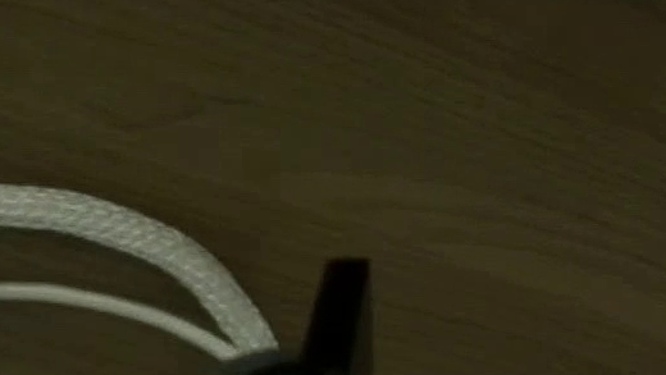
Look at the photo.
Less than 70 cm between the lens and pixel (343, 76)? Yes
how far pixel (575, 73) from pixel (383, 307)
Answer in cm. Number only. 11
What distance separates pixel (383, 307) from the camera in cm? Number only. 34
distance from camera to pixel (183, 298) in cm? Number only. 33
